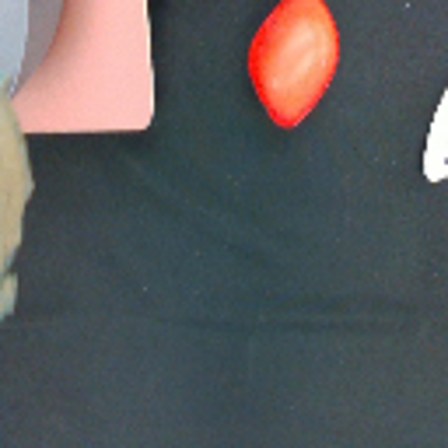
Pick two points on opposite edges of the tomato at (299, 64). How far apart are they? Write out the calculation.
Real size ≈ 5.8 cm
Opposite edges: (250, 64), (337, 64)
Size in the image = 337 − 250 = 87 px
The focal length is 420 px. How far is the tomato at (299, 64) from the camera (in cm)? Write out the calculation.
Distance = focal length × real size ÷ size in the image = 420 × 5.8 ÷ 87 = 28.0 cm
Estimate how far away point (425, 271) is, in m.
0.377
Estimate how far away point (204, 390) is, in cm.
40.8
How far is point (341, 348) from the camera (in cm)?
39.9
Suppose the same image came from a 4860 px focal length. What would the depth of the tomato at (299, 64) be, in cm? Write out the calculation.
Distance = focal length × real size ÷ size in the image = 4860 × 5.8 ÷ 87 = 324.0 cm
